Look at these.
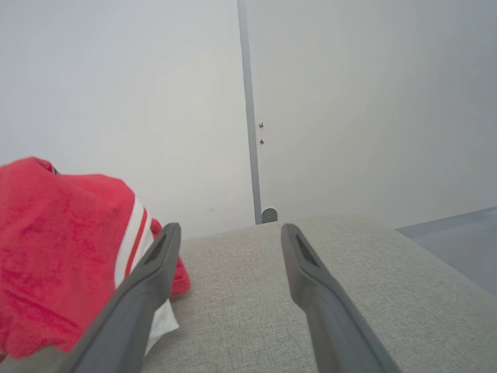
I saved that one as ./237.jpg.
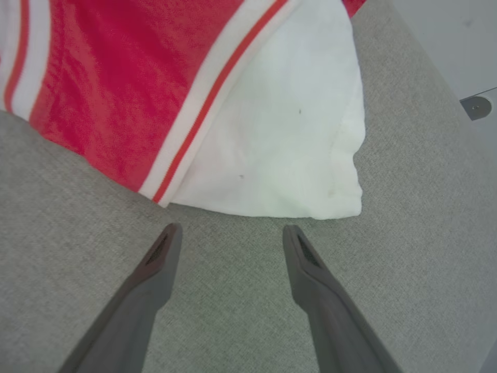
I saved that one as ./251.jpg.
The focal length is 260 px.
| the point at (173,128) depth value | 13.0 cm. |
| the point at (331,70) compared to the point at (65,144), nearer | The point at (65,144). |
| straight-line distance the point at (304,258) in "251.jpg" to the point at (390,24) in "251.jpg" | 23.9 cm. |
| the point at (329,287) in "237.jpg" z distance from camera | 7.6 cm. |
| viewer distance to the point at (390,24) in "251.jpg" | 23.2 cm. |
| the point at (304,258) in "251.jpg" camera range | 8.9 cm. |
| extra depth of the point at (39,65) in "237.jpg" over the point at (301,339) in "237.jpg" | 20.3 cm. |
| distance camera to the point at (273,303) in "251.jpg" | 15.9 cm. |
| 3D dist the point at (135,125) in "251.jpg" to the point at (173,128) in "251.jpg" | 2.0 cm. |
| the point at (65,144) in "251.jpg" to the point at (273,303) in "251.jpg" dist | 15.0 cm. |
